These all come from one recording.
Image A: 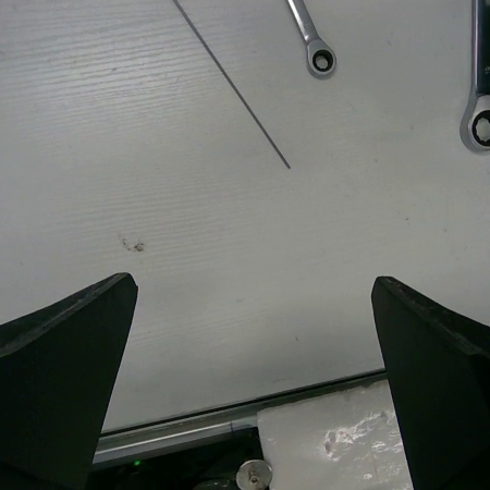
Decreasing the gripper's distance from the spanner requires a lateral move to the right.
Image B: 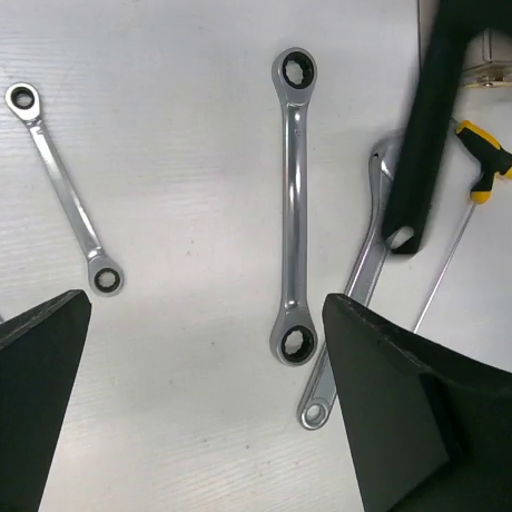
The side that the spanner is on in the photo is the left.
